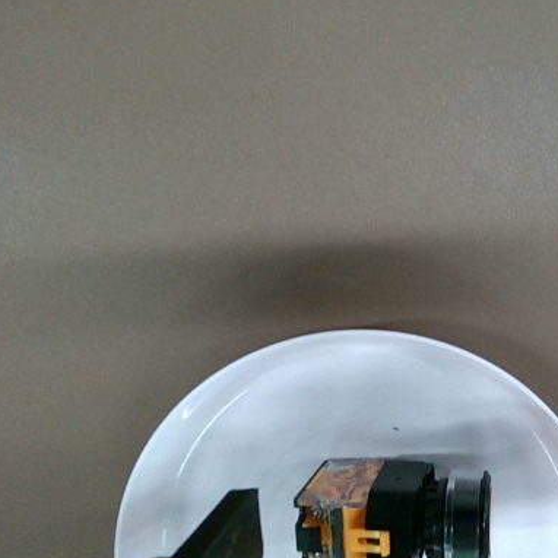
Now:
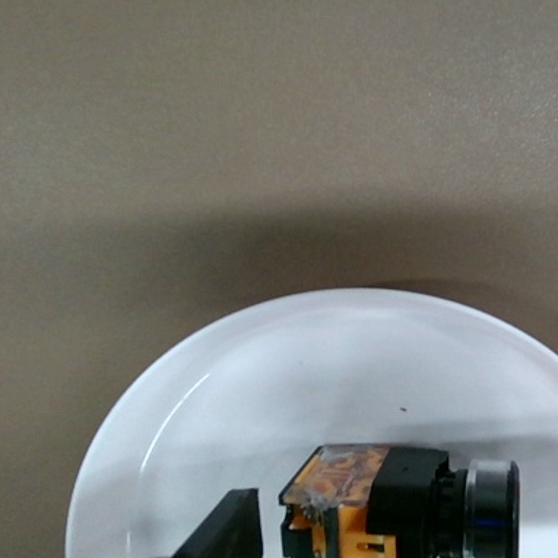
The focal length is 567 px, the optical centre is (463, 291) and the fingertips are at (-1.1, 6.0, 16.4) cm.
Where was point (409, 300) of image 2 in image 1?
[399, 338]
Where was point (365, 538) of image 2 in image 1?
[365, 533]
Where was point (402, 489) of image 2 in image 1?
[394, 494]
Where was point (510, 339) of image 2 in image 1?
[486, 371]
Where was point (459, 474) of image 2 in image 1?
[441, 481]
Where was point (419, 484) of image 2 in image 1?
[409, 490]
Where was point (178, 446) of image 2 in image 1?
[208, 460]
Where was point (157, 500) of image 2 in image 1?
[189, 505]
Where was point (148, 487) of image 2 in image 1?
[183, 493]
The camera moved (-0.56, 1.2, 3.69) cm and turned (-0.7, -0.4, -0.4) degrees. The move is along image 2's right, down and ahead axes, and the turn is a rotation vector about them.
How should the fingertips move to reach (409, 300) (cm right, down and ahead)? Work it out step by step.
In image 1: (399, 338)
Lens distortion: small
Corrected for the turn = (399, 338) rotated by (0.7, 0.4, 0.4) degrees = (403, 331)
Parallax in y = 331 - 300 = 31 px
Pixels from centre = 331 - 291 = 40 px
Depth = (focal length · move down - pixels from centre · move ahead) / parallax = (567 · 1.2 - 40 · 3.69) / 31 = (680.4 - 147.6) / 31 = 532.8 / 31 = 17.2 cm
Right of the camera = (x - centre x) · depth / focal length = (409 - 463) · 17.2 / 567 = -1.6 cm
Down from the camera = (y - centre y) · depth / focal length = (300 - 291) · 17.2 / 567 = 0.3 cm
From the fingertips = (right, down, depth) - fingertips = (-1.6, 0.3, 17.2) - (-1.1, 6.0, 16.4) = (-0.5, -5.7, 0.8) cm
Would the fingertips close on that exact spot? no
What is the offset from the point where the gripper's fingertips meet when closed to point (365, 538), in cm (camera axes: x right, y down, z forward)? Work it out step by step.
In image 1: (365, 533)
Lens distortion: small, but the point shifts too little to triangulate reliably
Estimated depth ≈ 15.4 cm
Right of the camera = (x - centre x) · depth / focal length = (365 - 463) · 15.4 / 567 = -2.7 cm
Down from the camera = (y - centre y) · depth / focal length = (538 - 291) · 15.4 / 567 = 6.7 cm
From the fingertips = (right, down, depth) - fingertips = (-2.7, 6.7, 15.4) - (-1.1, 6.0, 16.4) = (-1.6, 0.7, -1.0) cm
Would the fingertips close on that exact spot? yes
